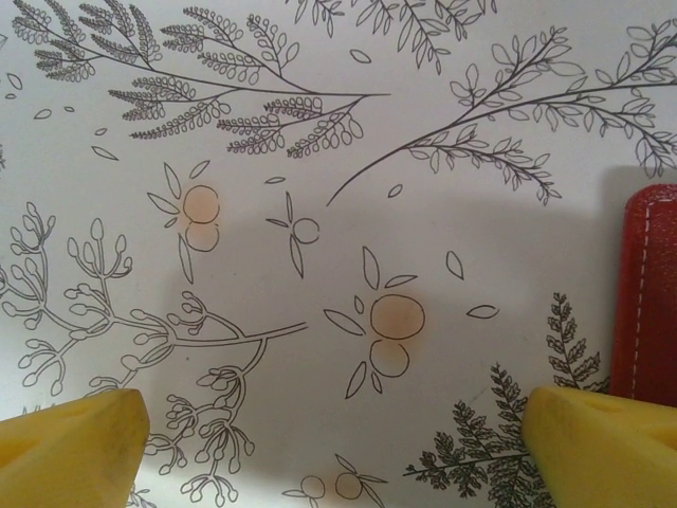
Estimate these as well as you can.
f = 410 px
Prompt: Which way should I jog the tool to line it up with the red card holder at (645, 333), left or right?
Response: right

